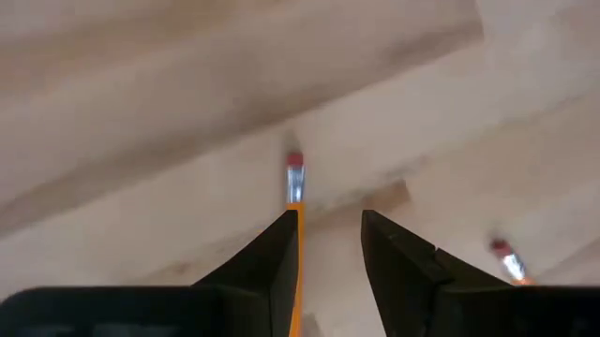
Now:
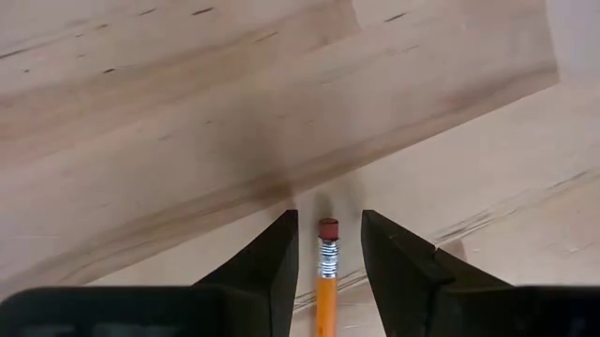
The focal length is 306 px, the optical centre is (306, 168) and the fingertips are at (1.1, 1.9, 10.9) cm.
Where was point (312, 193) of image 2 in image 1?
[280, 130]
